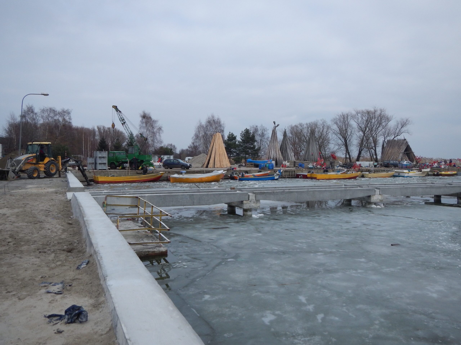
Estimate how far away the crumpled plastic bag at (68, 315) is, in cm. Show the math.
Edge pixels: (43, 316), (87, 313)
Real size ≈ 38.3 cm
Apparent size = √((87 - 43)² + (316 - 313)²) = 44 px
Focal length ≈ 320 px
Depth = focal length · real size / apparent size = 320 · 38.3 / 44 = 278.5 cm
